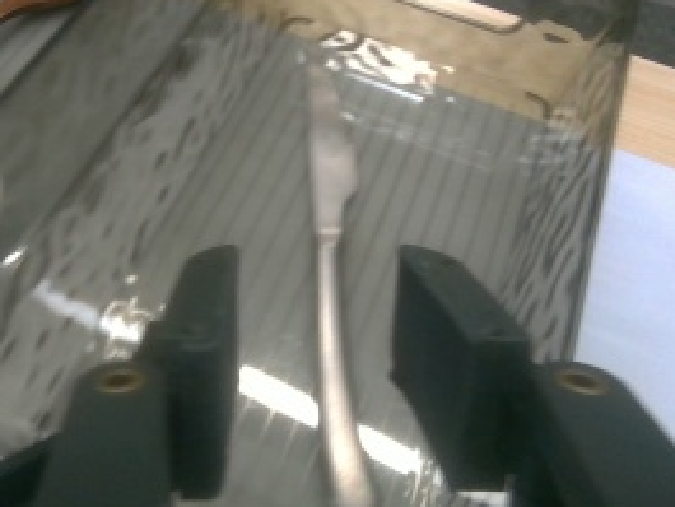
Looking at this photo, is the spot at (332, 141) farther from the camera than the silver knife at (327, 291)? Yes.
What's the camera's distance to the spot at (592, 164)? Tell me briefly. 20 centimetres.
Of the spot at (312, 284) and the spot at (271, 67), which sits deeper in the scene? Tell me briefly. The spot at (271, 67), I'd say.
